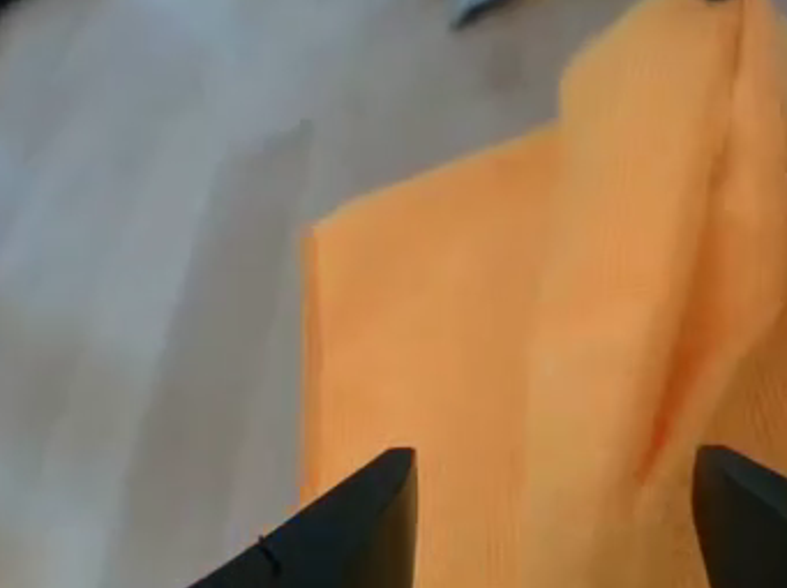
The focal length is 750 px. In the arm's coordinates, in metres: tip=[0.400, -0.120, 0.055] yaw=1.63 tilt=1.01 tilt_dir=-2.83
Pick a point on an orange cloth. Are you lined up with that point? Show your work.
Orange cloth: pixel (640, 289)
Where the gripper would land if it went straight down: (611, 552)
Gap right in the image ≈ 0.013 m
Gap up in the image ≈ 0.050 m
Image right, in the arm's axes = (cos(yaw), sin(yaw)) = (cos(1.63), sin(1.63)) = (-0.059, 0.998)
Image up, in the arm's axes = (-sin(yaw), cos(yaw)) = (-0.998, -0.059)
Move = gap right * image right + gap up * image up = 0.013 * (-0.059, 0.998) + 0.050 * (-0.998, -0.059) = (-0.051, 0.010) m
Target = tip + move = (0.400, -0.120) + (-0.051, 0.010) = (0.349, -0.110) m
Distance to move = sqrt((-0.051)^2 + 0.010^2) = 0.052 m
Lined up (within 0.02 m)? 0.052 >= 0.02, so no
